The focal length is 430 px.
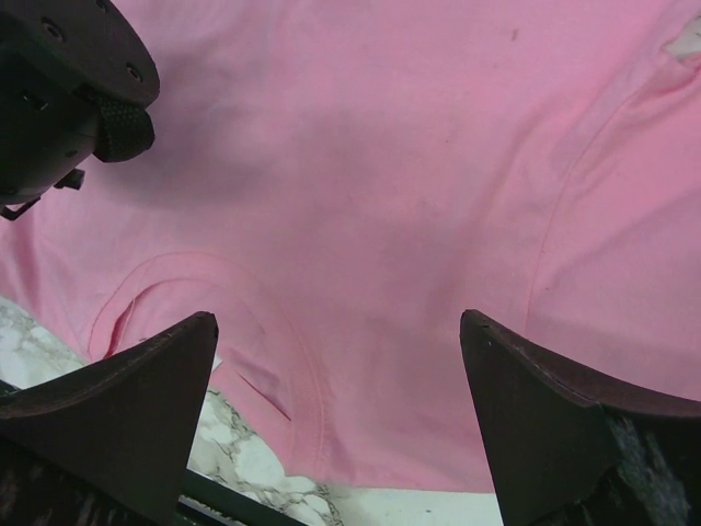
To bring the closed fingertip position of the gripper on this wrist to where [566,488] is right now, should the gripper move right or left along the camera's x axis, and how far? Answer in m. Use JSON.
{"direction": "right", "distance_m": 0.044}

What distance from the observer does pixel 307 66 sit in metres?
0.242

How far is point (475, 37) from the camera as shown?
20.9 cm

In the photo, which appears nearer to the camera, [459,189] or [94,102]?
[94,102]

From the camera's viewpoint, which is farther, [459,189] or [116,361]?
[459,189]

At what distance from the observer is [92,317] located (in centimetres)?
31.0

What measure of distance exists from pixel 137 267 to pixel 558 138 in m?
0.271

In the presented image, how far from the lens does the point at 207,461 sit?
0.964 feet

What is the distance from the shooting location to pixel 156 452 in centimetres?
10.4

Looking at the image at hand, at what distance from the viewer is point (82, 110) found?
0.119m

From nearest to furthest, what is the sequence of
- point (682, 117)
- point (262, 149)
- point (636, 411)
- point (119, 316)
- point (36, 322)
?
1. point (636, 411)
2. point (682, 117)
3. point (262, 149)
4. point (119, 316)
5. point (36, 322)

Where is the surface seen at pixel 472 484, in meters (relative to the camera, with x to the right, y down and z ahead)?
(0.061, 0.112, 0.218)

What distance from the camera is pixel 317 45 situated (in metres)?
0.239

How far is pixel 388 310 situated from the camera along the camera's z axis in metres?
0.235

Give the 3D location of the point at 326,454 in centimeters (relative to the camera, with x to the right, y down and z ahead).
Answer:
(-1.5, 10.8, 24.6)

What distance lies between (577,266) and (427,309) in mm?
75

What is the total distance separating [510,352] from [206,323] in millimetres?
94

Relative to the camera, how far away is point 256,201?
0.260 meters

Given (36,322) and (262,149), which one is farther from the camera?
(36,322)

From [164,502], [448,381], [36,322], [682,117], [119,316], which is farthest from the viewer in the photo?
[36,322]

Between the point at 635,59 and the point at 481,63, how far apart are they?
6.6 centimetres

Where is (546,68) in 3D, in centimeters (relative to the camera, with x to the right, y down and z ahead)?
(9.0, -9.2, 19.9)

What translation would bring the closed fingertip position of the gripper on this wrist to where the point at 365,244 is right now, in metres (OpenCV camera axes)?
(0.013, -0.031, 0.088)

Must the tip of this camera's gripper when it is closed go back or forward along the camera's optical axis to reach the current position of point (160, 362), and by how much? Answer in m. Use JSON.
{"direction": "back", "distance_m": 0.043}

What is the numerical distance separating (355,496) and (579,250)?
0.187 m

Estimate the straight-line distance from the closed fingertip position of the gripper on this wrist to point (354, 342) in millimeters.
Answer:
97

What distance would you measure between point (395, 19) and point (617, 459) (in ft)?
0.739
